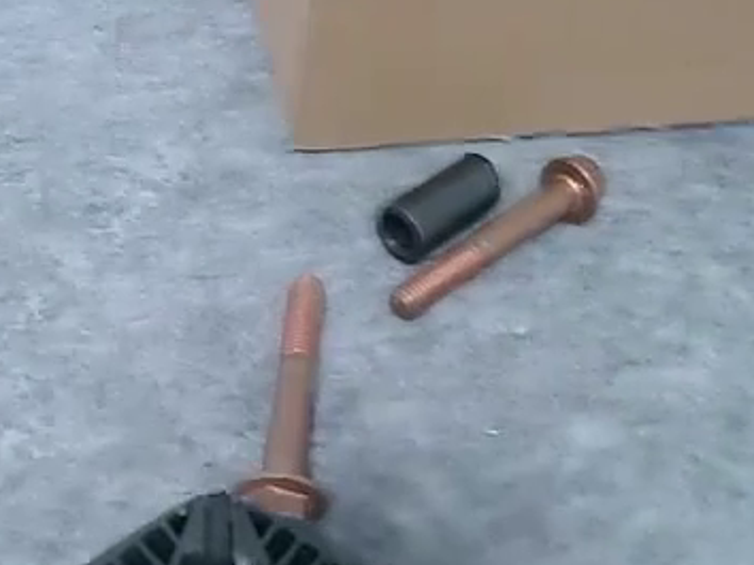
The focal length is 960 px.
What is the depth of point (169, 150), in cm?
28.3
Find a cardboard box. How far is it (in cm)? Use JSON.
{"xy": [571, 26], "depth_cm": 26.5}
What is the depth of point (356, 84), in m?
0.270
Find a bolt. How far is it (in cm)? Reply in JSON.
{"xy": [294, 391], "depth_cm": 22.6}
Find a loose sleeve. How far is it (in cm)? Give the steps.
Location: (437, 205)
Opposite edges: (385, 245), (496, 170)
Size in pixels = √((496 - 385)² + (245 - 170)²) = 134 px
Real size ≈ 3.7 cm
Depth = focal length · real size / size in pixels = 960 · 3.7 / 134 = 26.5 cm
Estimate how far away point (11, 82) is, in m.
0.294
